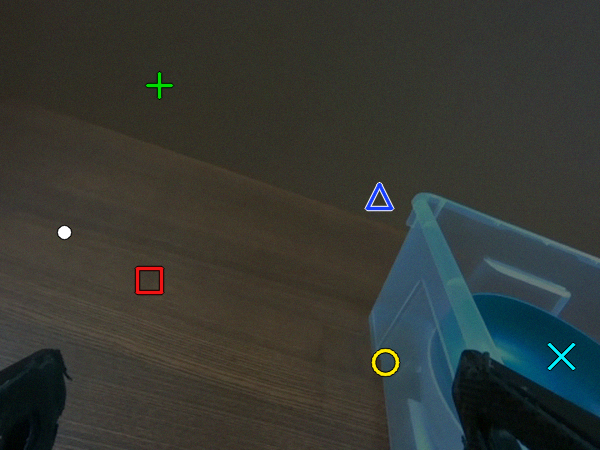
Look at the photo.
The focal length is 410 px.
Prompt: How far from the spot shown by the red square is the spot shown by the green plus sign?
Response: 33 cm

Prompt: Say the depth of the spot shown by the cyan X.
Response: 38 cm

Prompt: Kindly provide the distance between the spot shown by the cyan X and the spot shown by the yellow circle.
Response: 16 cm

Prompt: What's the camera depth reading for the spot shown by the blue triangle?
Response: 63 cm

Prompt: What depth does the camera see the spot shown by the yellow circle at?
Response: 36 cm

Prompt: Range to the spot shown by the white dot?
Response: 36 cm

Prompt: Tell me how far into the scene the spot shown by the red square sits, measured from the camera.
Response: 35 cm

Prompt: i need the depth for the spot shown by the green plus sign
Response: 56 cm

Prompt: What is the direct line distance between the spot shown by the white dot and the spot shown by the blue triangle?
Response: 44 cm

